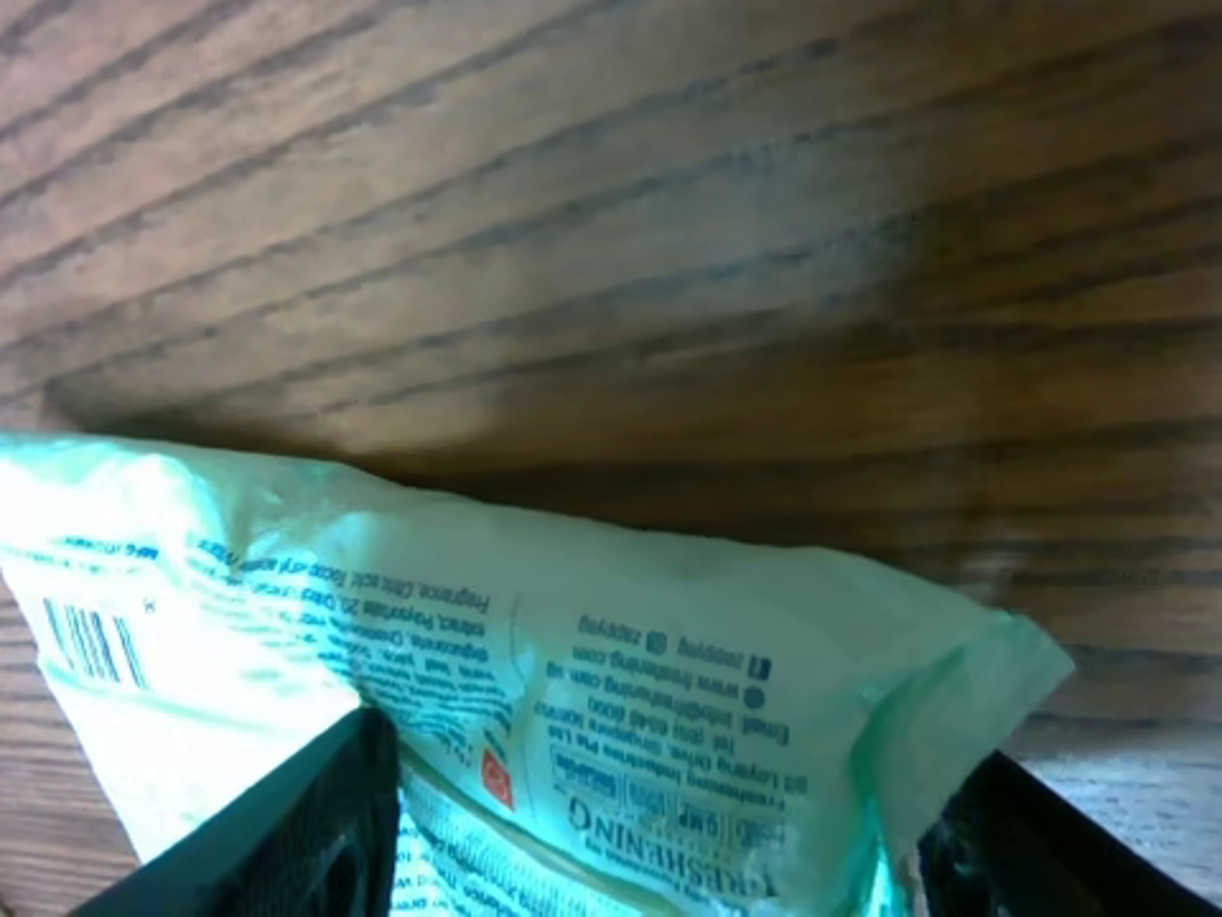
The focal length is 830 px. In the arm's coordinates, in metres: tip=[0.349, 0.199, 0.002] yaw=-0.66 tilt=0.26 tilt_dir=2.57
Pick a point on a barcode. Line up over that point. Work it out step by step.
Barcode: at (95, 643)
Going straight down, the gripper lands at: (674, 757)
Error right in the image ≈ -0.085 m
Error up in the image ≈ -0.001 m
Image right, in the arm's axes = (cos(yaw), sin(yaw)) = (cos(-0.66), sin(-0.66)) = (0.790, -0.613)
Image up, in the arm's axes = (-sin(yaw), cos(yaw)) = (0.613, 0.790)
Move = error right × image right + error up × image up = -0.085 × (0.790, -0.613) + (-0.001) × (0.613, 0.790) = (-0.068, 0.051) m
Target = tip + move = (0.349, 0.199) + (-0.068, 0.051) = (0.281, 0.250) m
Length of the move = √((-0.068)² + 0.051²) = 0.085 m
Lined up before moving (within 0.02 m)? 0.085 ≥ 0.02, so no
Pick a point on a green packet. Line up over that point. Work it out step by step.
Green packet: at (507, 638)
Going straight down, the gripper lands at: (674, 757)
Error right in the image ≈ -0.015 m
Error up in the image ≈ 0.020 m
Image right, in the arm's axes = (cos(yaw), sin(yaw)) = (cos(-0.66), sin(-0.66)) = (0.790, -0.613)
Image up, in the arm's axes = (-sin(yaw), cos(yaw)) = (0.613, 0.790)
Move = error right × image right + error up × image up = -0.015 × (0.790, -0.613) + 0.020 × (0.613, 0.790) = (0.000, 0.025) m
Target = tip + move = (0.349, 0.199) + (0.000, 0.025) = (0.349, 0.224) m
Length of the move = √(0.000² + 0.025²) = 0.025 m
Lined up before moving (within 0.02 m)? 0.025 ≥ 0.02, so no
